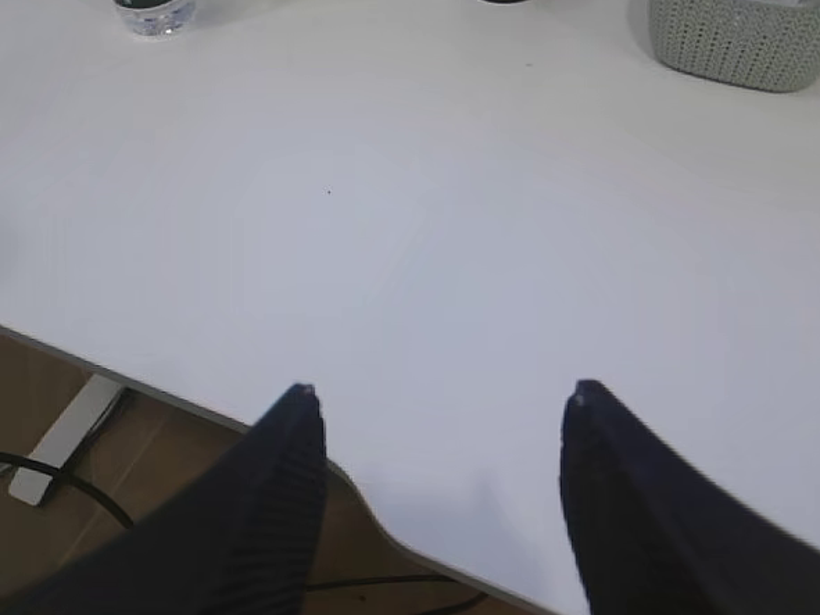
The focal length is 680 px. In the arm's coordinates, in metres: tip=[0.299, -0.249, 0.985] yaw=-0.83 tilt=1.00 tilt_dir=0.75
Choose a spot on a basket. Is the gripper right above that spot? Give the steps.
Basket: at (758, 28)
Spot straight below the gripper: (446, 587)
Offset right in the picture ≈ 0.221 m
Offset up in the picture ≈ 0.335 m
Picture right, in the arm's axes = (cos(yaw), sin(yaw)) = (cos(-0.83), sin(-0.83)) = (0.675, -0.738)
Picture up, in the arm's axes = (-sin(yaw), cos(yaw)) = (0.738, 0.675)
Move = offset right × picture right + offset up × picture up = 0.221 × (0.675, -0.738) + 0.335 × (0.738, 0.675) = (0.396, 0.063) m
Goal = tip + move = (0.299, -0.249) + (0.396, 0.063) = (0.695, -0.186) m
Distance to move = √(0.396² + 0.063²) = 0.401 m
Lined up (within 0.02 m)? 0.401 ≥ 0.02, so no
